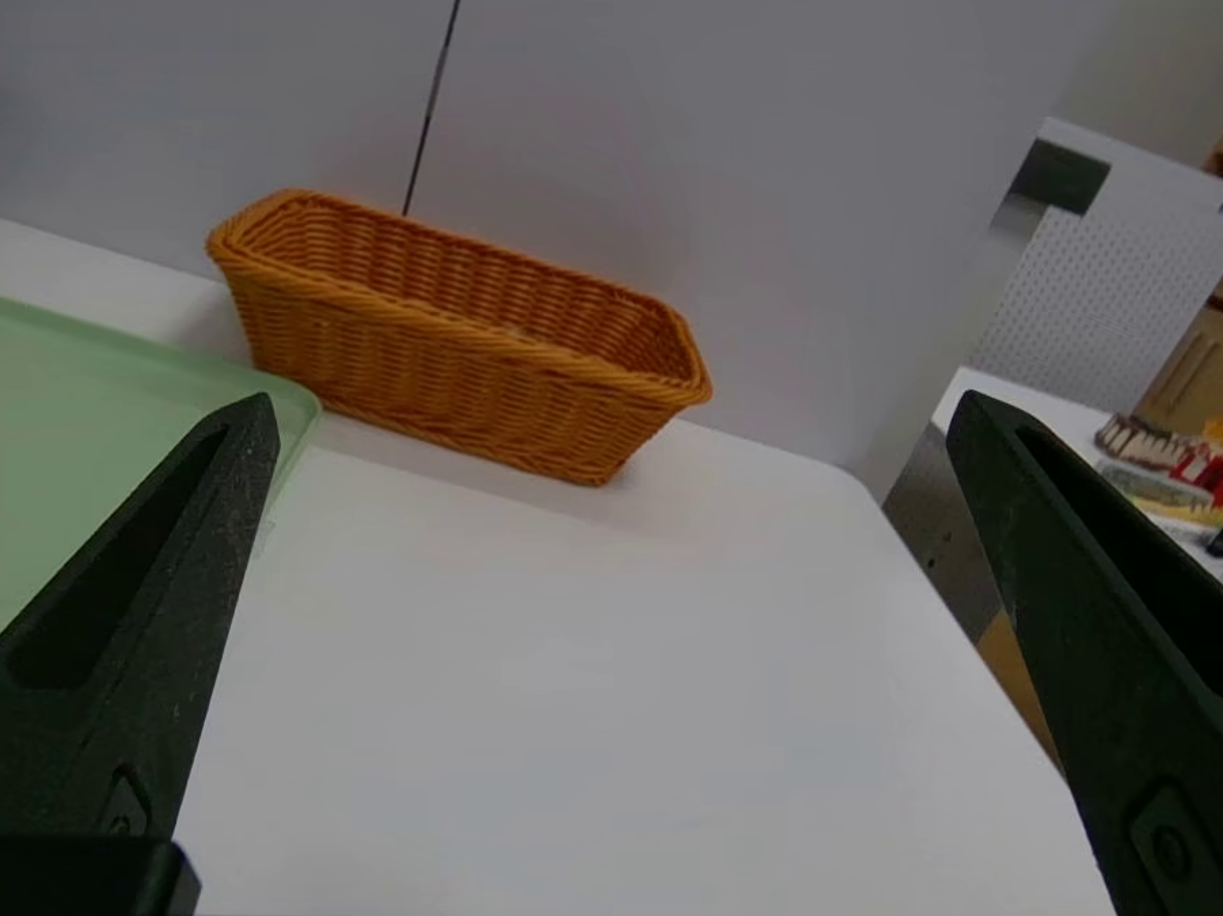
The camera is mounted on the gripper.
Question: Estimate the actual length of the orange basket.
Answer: 26.3 cm end to end.

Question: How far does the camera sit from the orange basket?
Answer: Estimated at 48.4 cm.

